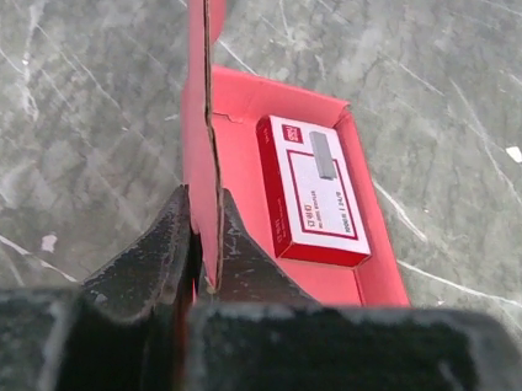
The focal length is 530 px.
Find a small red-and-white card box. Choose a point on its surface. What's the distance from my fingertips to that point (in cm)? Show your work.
Where the fingertips would meet: pixel (205, 196), depth ≈ 14.9 cm
Small red-and-white card box: pixel (314, 210), depth ≈ 21.9 cm
Forward = object depth - fingertip depth = 21.9 - 14.9 = 7.0 cm
Right of the fingertips ≈ 4.2 cm
Down from the fingertips ≈ 1.4 cm
Straight-line distance = √(forward² + right² + down²) = √(7.0² + 4.2² + 1.4²) = 8.3 cm
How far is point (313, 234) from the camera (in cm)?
21.1
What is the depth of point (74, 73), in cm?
28.6
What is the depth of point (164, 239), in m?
0.102
